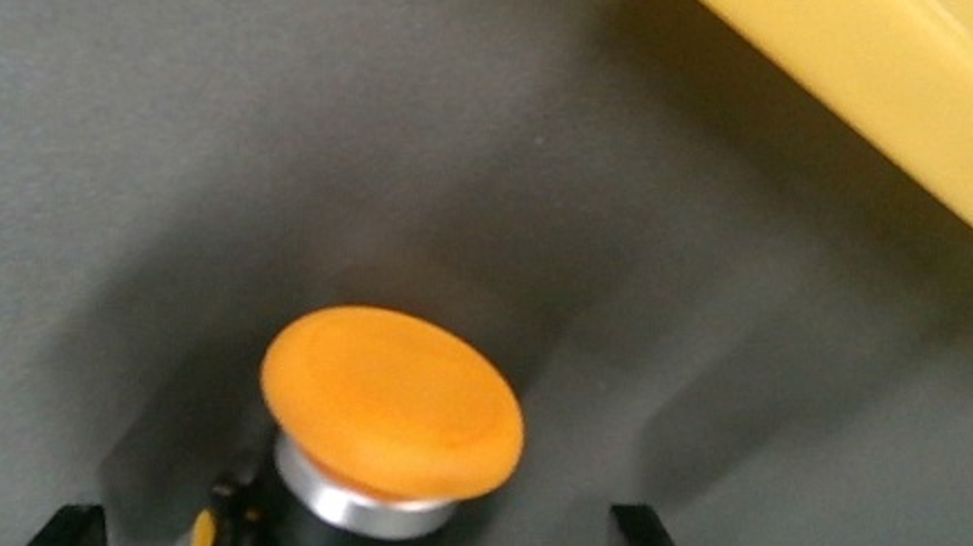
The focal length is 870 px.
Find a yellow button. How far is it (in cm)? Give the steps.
Location: (388, 401)
Opposite edges: (265, 363), (520, 448)
Apparent size = sqrt((520 - 265)**2 + (448 - 363)**2) = 269 px
Real size ~ 3.8 cm
Distance from the camera = focal length * real size / apparent size = 870 * 3.8 / 269 = 12.3 cm
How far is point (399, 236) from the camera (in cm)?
13.8
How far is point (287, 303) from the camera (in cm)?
14.0
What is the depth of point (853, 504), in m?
0.167
